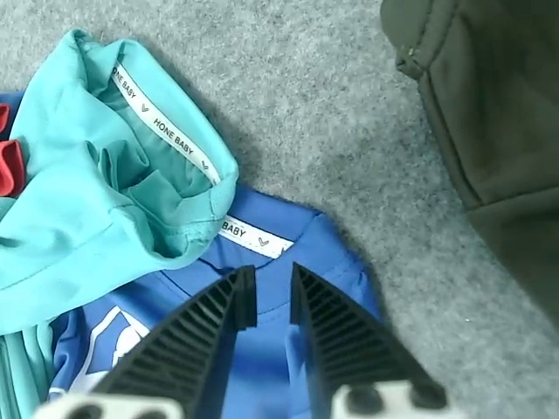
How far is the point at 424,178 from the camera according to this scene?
15.7 cm

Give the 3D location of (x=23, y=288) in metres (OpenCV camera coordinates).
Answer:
(-0.129, 0.040, 0.201)

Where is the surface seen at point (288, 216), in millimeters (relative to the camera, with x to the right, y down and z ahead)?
(5, 3, 177)

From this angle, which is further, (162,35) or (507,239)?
(162,35)

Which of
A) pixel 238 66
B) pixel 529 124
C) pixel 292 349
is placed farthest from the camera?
pixel 238 66

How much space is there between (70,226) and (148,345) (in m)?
0.12

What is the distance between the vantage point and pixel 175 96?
195mm

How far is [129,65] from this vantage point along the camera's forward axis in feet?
0.69

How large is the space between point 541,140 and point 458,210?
1.43 inches

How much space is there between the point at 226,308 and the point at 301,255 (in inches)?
2.71

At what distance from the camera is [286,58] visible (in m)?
0.18

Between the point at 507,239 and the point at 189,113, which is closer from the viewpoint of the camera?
the point at 507,239

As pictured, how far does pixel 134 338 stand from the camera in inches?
8.36

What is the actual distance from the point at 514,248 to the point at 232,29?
0.509 feet

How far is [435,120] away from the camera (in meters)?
0.15

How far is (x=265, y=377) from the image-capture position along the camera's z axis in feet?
0.56

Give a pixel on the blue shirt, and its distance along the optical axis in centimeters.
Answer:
(345,263), 16.2 centimeters

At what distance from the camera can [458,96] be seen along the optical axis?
148 mm
